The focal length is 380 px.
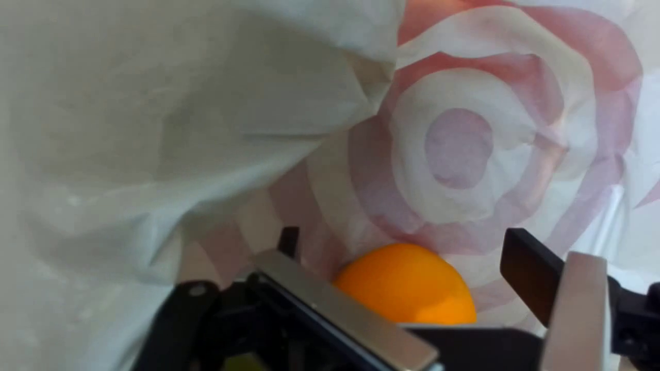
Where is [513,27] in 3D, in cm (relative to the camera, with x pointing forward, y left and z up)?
(18.3, -8.8, 7.7)

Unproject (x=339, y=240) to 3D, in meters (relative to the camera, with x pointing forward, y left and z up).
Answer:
(0.209, -0.004, -0.029)

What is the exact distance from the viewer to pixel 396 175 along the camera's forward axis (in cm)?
20.2

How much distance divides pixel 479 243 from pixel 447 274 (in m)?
0.03

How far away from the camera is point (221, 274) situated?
0.664 feet

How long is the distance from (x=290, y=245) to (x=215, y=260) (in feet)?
0.27

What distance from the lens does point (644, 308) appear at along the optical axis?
0.11m

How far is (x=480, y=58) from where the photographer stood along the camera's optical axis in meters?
0.19

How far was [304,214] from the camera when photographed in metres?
0.20

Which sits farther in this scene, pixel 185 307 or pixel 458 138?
pixel 458 138

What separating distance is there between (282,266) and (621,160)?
0.21 meters

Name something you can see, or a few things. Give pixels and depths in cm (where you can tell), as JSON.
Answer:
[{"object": "orange ball", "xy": [407, 284], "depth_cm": 18.9}, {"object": "plastic bag", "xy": [128, 114]}]

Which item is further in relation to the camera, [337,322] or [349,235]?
[349,235]

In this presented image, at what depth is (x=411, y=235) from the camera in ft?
0.70

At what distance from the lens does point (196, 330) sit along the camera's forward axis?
8.6 cm

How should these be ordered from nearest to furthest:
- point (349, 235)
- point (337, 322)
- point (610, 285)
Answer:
point (337, 322) → point (610, 285) → point (349, 235)

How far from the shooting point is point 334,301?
0.300ft

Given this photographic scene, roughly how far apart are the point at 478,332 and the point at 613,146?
0.600ft
